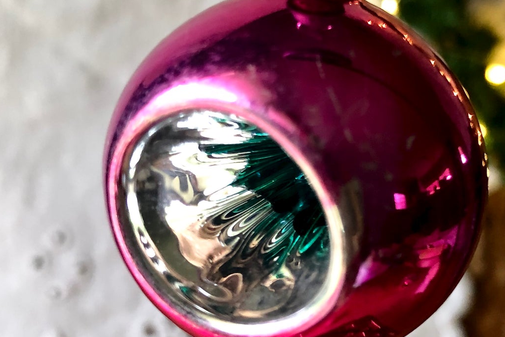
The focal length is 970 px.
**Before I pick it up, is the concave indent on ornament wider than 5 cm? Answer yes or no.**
no

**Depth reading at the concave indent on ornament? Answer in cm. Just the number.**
13.2

